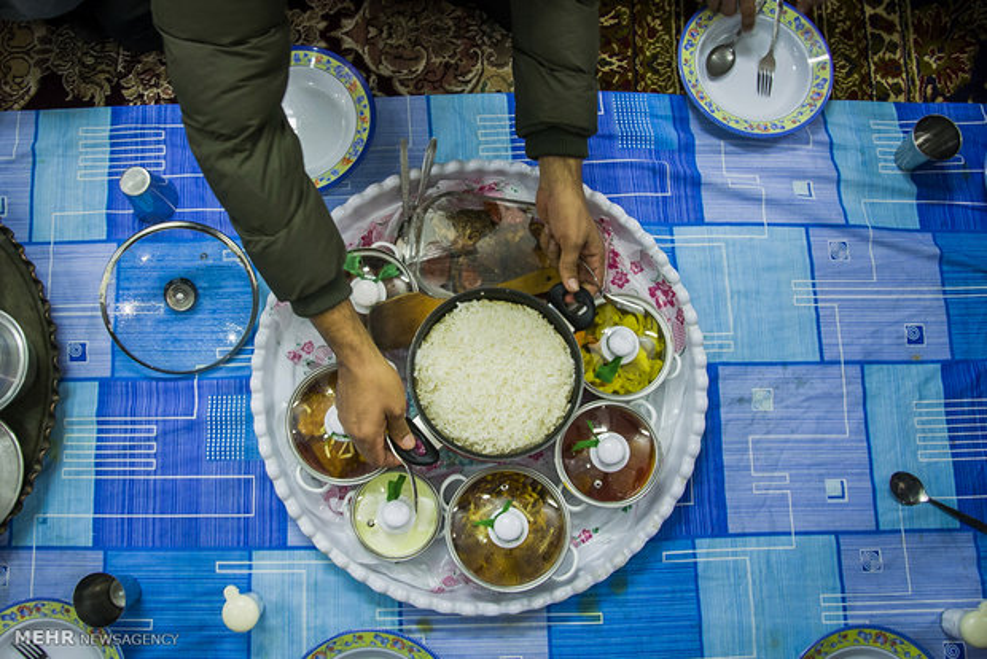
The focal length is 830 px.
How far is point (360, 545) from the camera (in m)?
1.190
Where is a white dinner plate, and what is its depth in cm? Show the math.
Position in the image: (328, 113)
Endpoints: (315, 48), (339, 177)
Apparent size = sqrt((339 - 315)^2 + (177 - 48)^2) = 131 px
Real size: about 21.2 cm
Distance from the camera = focal length * real size / apparent size = 830 * 21.2 / 131 = 134.3 cm
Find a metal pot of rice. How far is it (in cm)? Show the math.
Position in the image: (495, 374)
Endpoints: (403, 452), (591, 296)
Apparent size = sqrt((591 - 403)^2 + (452 - 296)^2) = 244 px
Real size: about 33.6 cm
Distance from the camera = focal length * real size / apparent size = 830 * 33.6 / 244 = 114.3 cm
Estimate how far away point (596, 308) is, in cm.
119.5
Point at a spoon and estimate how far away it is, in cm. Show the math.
Position in the image: (919, 495)
Endpoints: (892, 479), (986, 530)
Apparent size = sqrt((986 - 892)^2 + (530 - 479)^2) = 107 px
Real size: about 16.7 cm
Distance from the camera = focal length * real size / apparent size = 830 * 16.7 / 107 = 129.5 cm
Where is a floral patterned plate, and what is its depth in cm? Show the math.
Position in the image: (588, 524)
Endpoints: (266, 467), (702, 352)
Apparent size = sqrt((702 - 266)^2 + (467 - 352)^2) = 451 px
Real size: about 66.3 cm
Distance from the camera = focal length * real size / apparent size = 830 * 66.3 / 451 = 122.0 cm
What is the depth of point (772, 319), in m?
1.346
